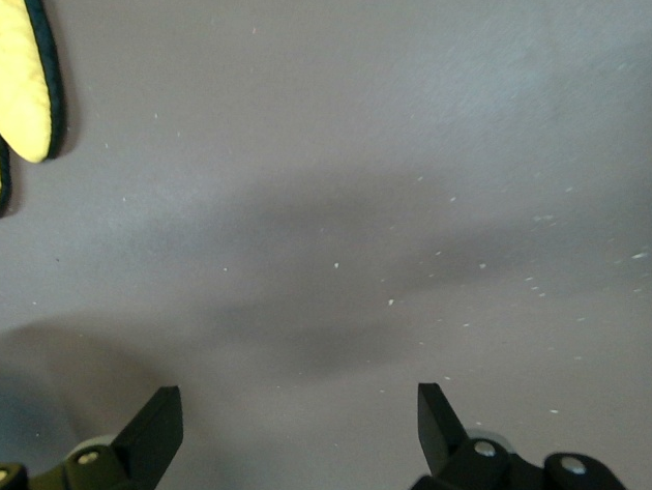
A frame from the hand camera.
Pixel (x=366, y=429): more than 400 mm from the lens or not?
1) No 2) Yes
1) No
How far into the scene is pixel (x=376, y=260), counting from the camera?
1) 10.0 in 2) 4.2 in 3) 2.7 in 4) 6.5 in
1) 10.0 in
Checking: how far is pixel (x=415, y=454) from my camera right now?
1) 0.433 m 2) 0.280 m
2) 0.280 m
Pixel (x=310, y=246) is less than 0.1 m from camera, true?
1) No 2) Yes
1) No
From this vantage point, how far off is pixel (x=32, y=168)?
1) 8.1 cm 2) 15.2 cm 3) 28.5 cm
3) 28.5 cm
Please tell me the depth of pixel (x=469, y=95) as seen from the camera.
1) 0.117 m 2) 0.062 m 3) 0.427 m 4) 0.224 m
4) 0.224 m
